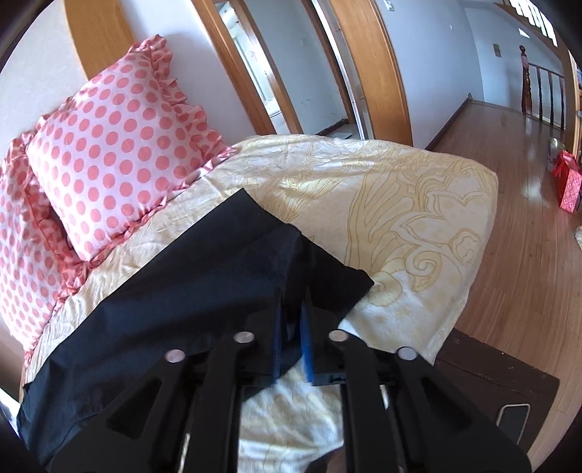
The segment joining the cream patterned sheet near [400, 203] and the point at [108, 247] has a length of 0.506 m.
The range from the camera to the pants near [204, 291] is 0.163 m.
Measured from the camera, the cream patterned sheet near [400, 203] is 0.162 m away.
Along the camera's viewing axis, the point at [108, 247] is 0.355 m out.
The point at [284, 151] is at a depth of 0.327 m.
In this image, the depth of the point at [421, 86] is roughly 1.148 m.
